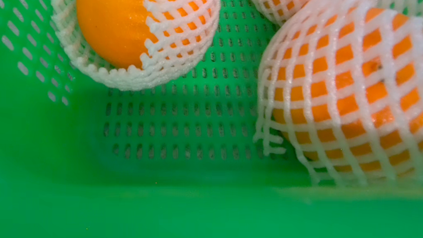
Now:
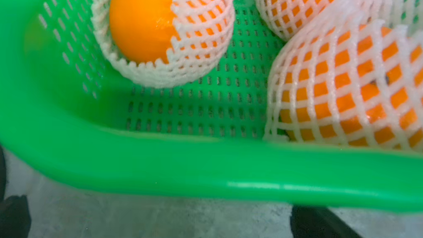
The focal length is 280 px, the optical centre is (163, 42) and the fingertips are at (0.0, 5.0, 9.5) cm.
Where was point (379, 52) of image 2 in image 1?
[389, 48]
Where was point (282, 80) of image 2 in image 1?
[274, 76]
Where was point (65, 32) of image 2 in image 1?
[19, 37]
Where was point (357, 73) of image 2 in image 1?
[362, 73]
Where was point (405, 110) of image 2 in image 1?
[416, 113]
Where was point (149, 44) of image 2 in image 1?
[122, 43]
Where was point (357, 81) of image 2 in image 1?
[362, 82]
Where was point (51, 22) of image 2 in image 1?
out of view
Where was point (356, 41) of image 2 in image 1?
[361, 36]
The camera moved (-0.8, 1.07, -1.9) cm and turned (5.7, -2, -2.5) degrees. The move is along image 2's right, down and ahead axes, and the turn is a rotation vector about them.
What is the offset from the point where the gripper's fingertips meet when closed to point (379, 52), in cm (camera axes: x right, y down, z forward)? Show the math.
Match in image 1: (389, 48)
Lens distortion: small
With the camera's turn undone = (389, 48) rotated by (-5.7, 2, 2.5) degrees = (407, 87)
Shift in y = 87 − 52 = 35 px
Pixels from centre = 87 − 42 = 45 px
Depth = (focal length × move down − pixels from centre × move ahead) ÷ shift = (280 × 1.07 − 45 × (-1.9)) ÷ 35 = (299.6 − (-85.5)) ÷ 35 = 385.1 ÷ 35 = 11.0 cm
Right of the camera = (x − centre x) × depth ÷ focal length = (379 − 163) × 11.0 ÷ 280 = 8.5 cm
Down from the camera = (y − centre y) × depth ÷ focal length = (52 − 42) × 11.0 ÷ 280 = 0.4 cm
From the fingertips = (right, down, depth) − fingertips = (8.5, 0.4, 11.0) − (0.0, 5.0, 9.5) = (8.5, -4.6, 1.5) cm
If I closed now, would that point be between the fingertips? no
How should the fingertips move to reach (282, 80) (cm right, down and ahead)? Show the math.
Match in image 1: (274, 76)
Lens distortion: small
With the camera's turn undone = (274, 76) rotated by (-5.7, 2, 2.5) degrees = (285, 111)
Shift in y = 111 − 80 = 31 px
Pixels from centre = 111 − 42 = 69 px
Depth = (focal length × move down − pixels from centre × move ahead) ÷ shift = (280 × 1.07 − 69 × (-1.9)) ÷ 31 = (299.6 − (-131.1)) ÷ 31 = 430.7 ÷ 31 = 13.9 cm
Right of the camera = (x − centre x) × depth ÷ focal length = (282 − 163) × 13.9 ÷ 280 = 5.9 cm
Down from the camera = (y − centre y) × depth ÷ focal length = (80 − 42) × 13.9 ÷ 280 = 1.9 cm
From the fingertips = (right, down, depth) − fingertips = (5.9, 1.9, 13.9) − (0.0, 5.0, 9.5) = (5.9, -3.1, 4.4) cm
If I closed now, would that point be between the fingertips? no
